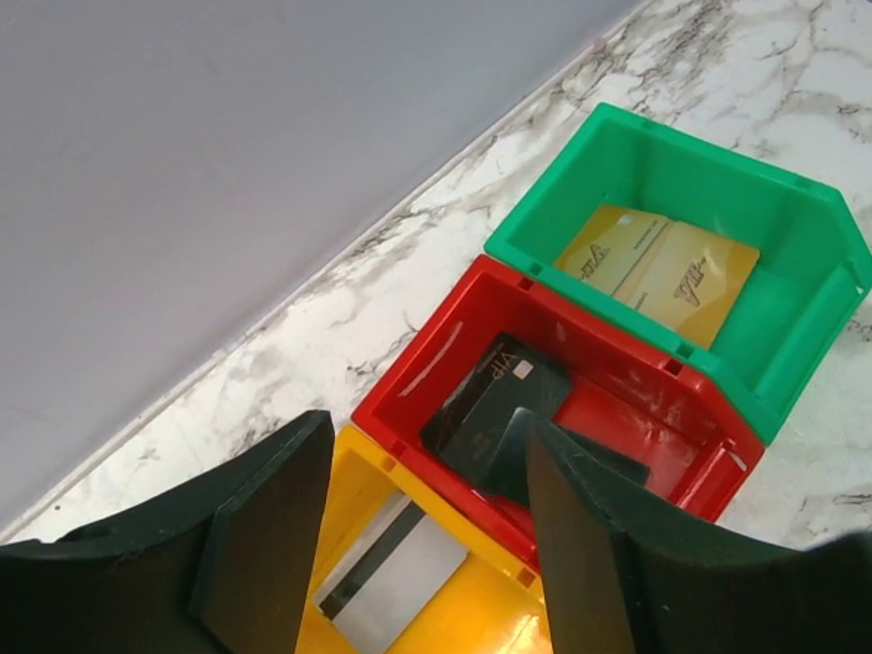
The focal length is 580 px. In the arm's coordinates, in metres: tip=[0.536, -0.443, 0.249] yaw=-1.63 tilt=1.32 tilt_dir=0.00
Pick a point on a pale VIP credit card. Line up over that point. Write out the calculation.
Pale VIP credit card: at (393, 569)
Spot straight below the gripper: (505, 523)
Gap right in the picture ≈ -0.078 m
Gap up in the picture ≈ -0.013 m
Picture right, in the arm's axes = (cos(yaw), sin(yaw)) = (cos(-1.63), sin(-1.63)) = (-0.059, -0.998)
Picture up, in the arm's axes = (-sin(yaw), cos(yaw)) = (0.998, -0.059)
Move = gap right * picture right + gap up * picture up = -0.078 * (-0.059, -0.998) + (-0.013) * (0.998, -0.059) = (-0.008, 0.079) m
Target = tip + move = (0.536, -0.443) + (-0.008, 0.079) = (0.528, -0.364) m
Length of the move = sqrt((-0.008)^2 + 0.079^2) = 0.079 m
Lined up before moving (within 0.02 m)? 0.079 >= 0.02, so no
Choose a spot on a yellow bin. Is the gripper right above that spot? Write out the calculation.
Yellow bin: at (475, 650)
Spot straight below the gripper: (505, 523)
Gap right in the picture ≈ -0.031 m
Gap up in the picture ≈ -0.057 m
Picture right, in the arm's axes = (cos(yaw), sin(yaw)) = (cos(-1.63), sin(-1.63)) = (-0.059, -0.998)
Picture up, in the arm's axes = (-sin(yaw), cos(yaw)) = (0.998, -0.059)
Move = gap right * picture right + gap up * picture up = -0.031 * (-0.059, -0.998) + (-0.057) * (0.998, -0.059) = (-0.055, 0.034) m
Target = tip + move = (0.536, -0.443) + (-0.055, 0.034) = (0.481, -0.409) m
Length of the move = sqrt((-0.055)^2 + 0.034^2) = 0.065 m
Lined up (within 0.02 m)? 0.065 >= 0.02, so no
